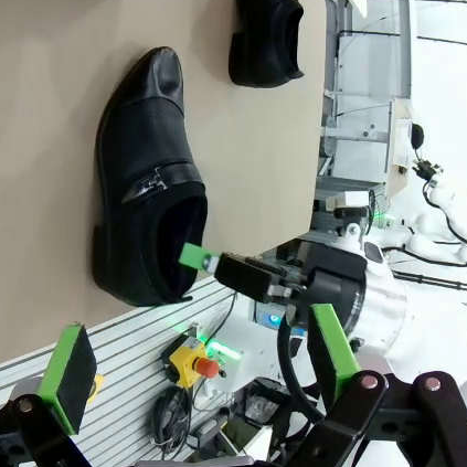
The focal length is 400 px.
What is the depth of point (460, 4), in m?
2.919
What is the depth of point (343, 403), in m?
0.085
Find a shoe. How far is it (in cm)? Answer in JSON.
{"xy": [154, 197], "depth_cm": 35.9}
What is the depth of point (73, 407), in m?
0.109
